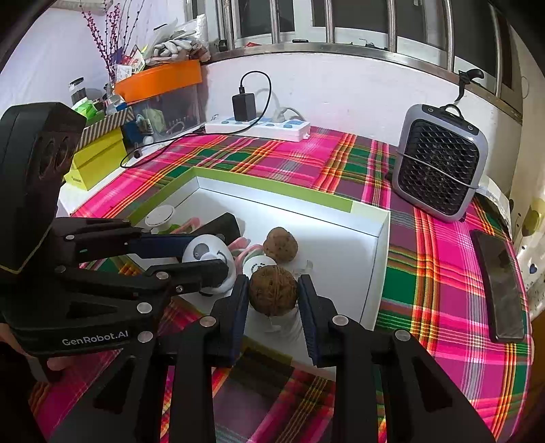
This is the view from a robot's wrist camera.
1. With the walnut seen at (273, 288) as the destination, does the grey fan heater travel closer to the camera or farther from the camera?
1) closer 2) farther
1
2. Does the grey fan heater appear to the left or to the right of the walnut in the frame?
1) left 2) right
2
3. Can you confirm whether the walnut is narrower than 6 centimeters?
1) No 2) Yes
2
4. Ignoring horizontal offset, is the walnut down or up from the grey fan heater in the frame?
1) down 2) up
1
